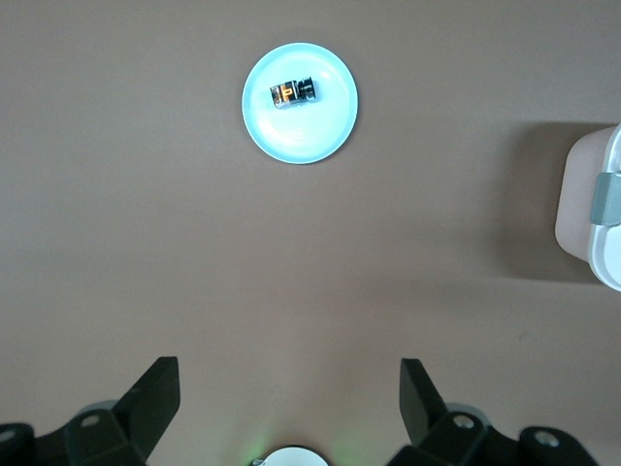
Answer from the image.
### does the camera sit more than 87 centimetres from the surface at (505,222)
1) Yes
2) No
2

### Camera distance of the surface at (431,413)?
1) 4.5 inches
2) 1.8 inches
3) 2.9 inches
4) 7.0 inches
1

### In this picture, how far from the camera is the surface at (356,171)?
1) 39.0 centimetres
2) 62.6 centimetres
2

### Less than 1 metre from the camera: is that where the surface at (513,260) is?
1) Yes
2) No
1

